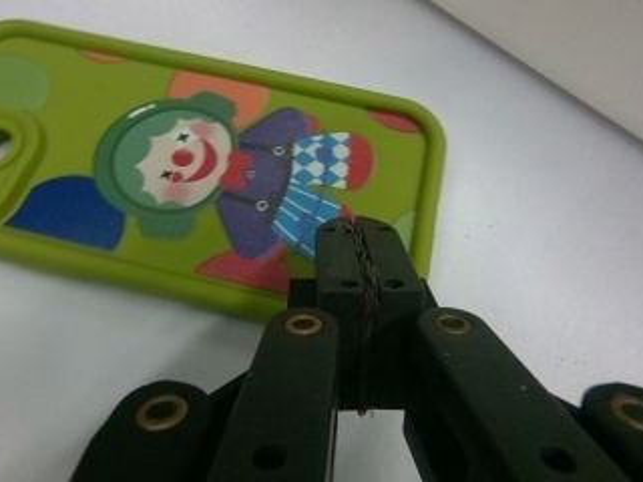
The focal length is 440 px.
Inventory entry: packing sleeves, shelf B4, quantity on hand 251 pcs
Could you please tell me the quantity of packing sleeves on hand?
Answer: There are 251 pcs on hand.
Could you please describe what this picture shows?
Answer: A dark gripper with closed jaws is positioned over a green phone case decorated with a colourful clown, lying on a pale surface.
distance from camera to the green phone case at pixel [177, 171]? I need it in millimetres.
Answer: approx. 122 millimetres
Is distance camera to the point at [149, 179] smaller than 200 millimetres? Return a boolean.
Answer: true
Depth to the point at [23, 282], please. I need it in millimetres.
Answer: approx. 115 millimetres
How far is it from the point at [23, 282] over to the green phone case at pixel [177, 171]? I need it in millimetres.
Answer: approx. 51 millimetres
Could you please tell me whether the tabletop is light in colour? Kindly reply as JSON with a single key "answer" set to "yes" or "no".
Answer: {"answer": "yes"}
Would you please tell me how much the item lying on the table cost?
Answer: Can't tell from the photo.
